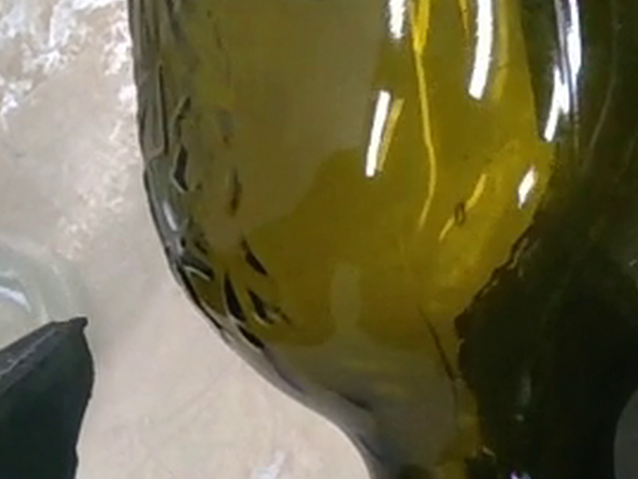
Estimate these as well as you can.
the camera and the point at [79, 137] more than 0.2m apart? yes
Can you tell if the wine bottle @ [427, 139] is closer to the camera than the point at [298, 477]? yes
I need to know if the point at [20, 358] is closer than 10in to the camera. yes
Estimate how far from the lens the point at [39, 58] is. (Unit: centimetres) about 48cm
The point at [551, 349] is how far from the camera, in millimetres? about 107mm
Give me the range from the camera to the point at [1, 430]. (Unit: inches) about 5in
